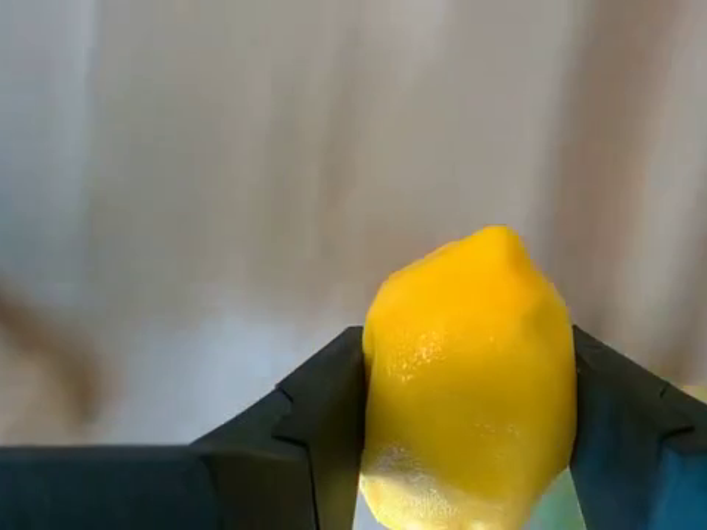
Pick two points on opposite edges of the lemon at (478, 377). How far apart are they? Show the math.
Real size ≈ 3.7 cm
Edges: (368, 377), (575, 377)
Apparent size = 575 − 368 = 207 px
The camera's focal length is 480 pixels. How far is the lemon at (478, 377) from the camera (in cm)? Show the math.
Depth = focal length × real size / apparent size = 480 × 3.7 / 207 = 8.6 cm
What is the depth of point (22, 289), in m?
0.133
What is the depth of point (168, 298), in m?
0.143
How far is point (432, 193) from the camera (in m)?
0.157
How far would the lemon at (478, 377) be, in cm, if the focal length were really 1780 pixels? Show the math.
Depth = focal length × real size / apparent size = 1780 × 3.7 / 207 = 31.8 cm
